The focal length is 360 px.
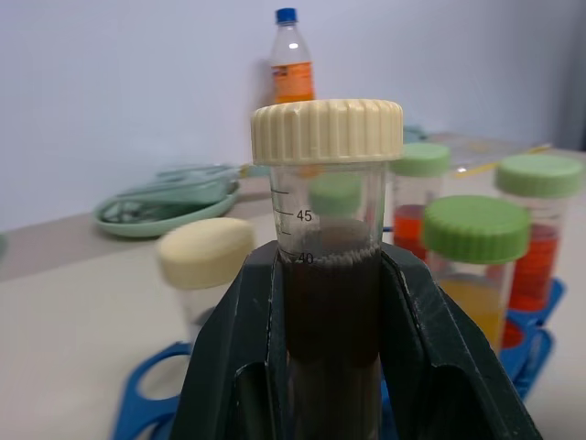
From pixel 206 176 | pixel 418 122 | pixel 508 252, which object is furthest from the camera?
pixel 418 122

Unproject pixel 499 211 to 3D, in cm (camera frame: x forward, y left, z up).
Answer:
(12.7, -7.3, 0.4)

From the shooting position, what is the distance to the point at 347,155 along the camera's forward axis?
69mm

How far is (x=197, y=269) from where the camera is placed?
0.123 metres

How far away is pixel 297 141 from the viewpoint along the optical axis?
0.227 feet

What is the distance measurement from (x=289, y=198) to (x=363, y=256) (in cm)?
2.0

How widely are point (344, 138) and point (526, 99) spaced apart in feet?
3.274

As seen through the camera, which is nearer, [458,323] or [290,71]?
[458,323]

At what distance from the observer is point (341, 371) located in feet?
0.268

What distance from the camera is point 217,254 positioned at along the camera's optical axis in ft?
0.397

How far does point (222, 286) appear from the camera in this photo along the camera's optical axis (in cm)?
12.7

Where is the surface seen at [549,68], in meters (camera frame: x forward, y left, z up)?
(0.855, -0.615, 0.367)

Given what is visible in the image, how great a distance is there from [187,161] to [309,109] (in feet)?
1.800

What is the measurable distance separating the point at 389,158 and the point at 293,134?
0.020 meters

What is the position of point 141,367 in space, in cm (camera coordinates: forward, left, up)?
(17.5, 7.4, -7.1)

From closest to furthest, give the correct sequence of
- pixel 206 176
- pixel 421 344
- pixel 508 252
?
pixel 421 344 < pixel 508 252 < pixel 206 176

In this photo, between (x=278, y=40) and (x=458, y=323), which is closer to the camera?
(x=458, y=323)

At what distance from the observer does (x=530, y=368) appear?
184mm

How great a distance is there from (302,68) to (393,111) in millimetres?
495

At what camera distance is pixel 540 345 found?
7.94 inches

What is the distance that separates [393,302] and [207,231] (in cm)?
7.8

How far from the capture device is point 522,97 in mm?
850

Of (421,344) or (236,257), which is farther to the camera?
(236,257)
